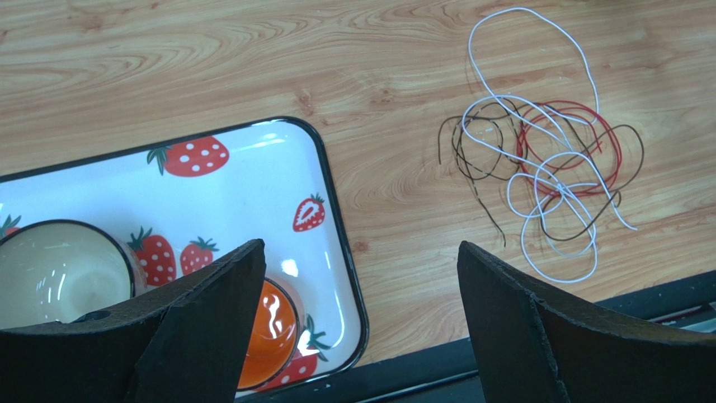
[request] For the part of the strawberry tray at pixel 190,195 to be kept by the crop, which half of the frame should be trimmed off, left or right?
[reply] Right
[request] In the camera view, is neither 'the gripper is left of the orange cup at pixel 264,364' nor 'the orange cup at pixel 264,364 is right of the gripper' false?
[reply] No
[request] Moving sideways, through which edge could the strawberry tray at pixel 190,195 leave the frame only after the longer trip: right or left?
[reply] Right
